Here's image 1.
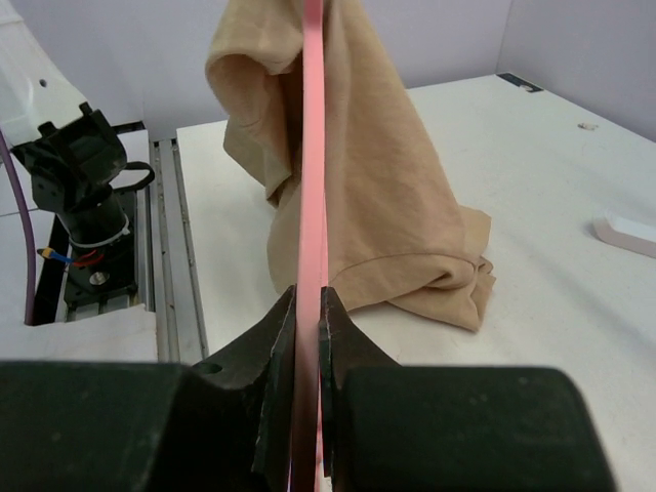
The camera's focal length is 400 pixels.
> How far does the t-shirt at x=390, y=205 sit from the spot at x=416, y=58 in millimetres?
Estimated: 598 mm.
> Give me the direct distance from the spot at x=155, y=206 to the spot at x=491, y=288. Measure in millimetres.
Approximately 437 mm.
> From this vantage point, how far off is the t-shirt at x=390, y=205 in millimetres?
I'd estimate 338 mm.
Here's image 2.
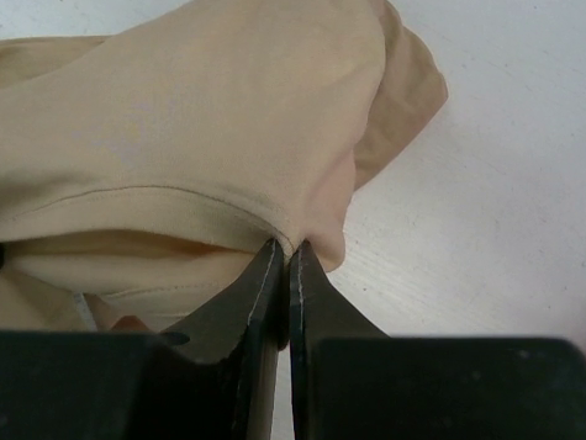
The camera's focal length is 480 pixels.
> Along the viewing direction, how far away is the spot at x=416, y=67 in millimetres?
That's 309 mm.
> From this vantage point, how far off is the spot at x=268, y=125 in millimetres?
Approximately 205 mm.
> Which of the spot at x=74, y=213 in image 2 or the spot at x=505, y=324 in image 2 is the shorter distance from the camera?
That's the spot at x=74, y=213 in image 2.
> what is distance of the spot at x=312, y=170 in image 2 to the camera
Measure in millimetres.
The depth is 190 mm.
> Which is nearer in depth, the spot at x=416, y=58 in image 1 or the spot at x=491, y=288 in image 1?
Should be the spot at x=491, y=288 in image 1.
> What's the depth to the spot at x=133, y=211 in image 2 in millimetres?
Roughly 192 mm.
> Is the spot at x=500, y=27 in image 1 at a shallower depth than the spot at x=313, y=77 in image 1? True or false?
false
